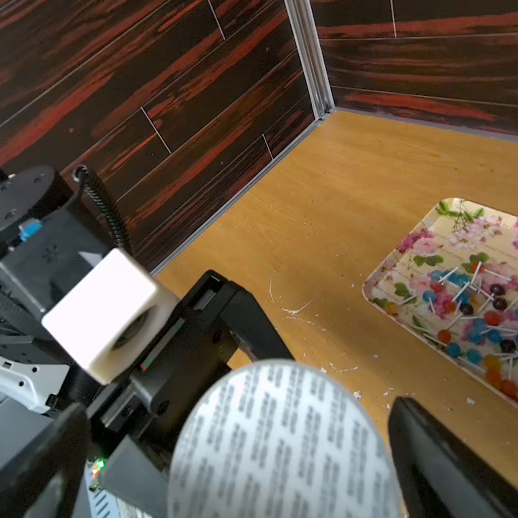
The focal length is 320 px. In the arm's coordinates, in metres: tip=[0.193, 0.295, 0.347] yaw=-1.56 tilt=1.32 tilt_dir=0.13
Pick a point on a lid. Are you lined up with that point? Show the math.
Lid: pixel (280, 442)
Going straight down, the gripper lands at: (235, 419)
Offset right in the image ≈ 0.016 m
Offset up in the image ≈ -0.010 m
Image right, in the arm's axes = (cos(yaw), sin(yaw)) = (cos(-1.56), sin(-1.56)) = (0.011, -1.000)
Image up, in the arm's axes = (-sin(yaw), cos(yaw)) = (1.000, 0.011)
Move = offset right × image right + offset up × image up = 0.016 × (0.011, -1.000) + (-0.010) × (1.000, 0.011) = (-0.010, -0.016) m
Goal = tip + move = (0.193, 0.295) + (-0.010, -0.016) = (0.183, 0.279) m
Length of the move = √((-0.010)² + (-0.016)²) = 0.019 m
Lined up (within 0.02 m)? 0.019 < 0.02, so yes
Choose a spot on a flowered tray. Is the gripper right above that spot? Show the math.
Flowered tray: pixel (383, 271)
Going straight down, the gripper lands at: (235, 419)
Offset right in the image ≈ 0.091 m
Offset up in the image ≈ 0.285 m
Image right, in the arm's axes = (cos(yaw), sin(yaw)) = (cos(-1.56), sin(-1.56)) = (0.011, -1.000)
Image up, in the arm's axes = (-sin(yaw), cos(yaw)) = (1.000, 0.011)
Move = offset right × image right + offset up × image up = 0.091 × (0.011, -1.000) + 0.285 × (1.000, 0.011) = (0.286, -0.088) m
Goal = tip + move = (0.193, 0.295) + (0.286, -0.088) = (0.479, 0.207) m
Length of the move = √(0.286² + (-0.088)²) = 0.299 m
Lined up (within 0.02 m)? 0.299 ≥ 0.02, so no
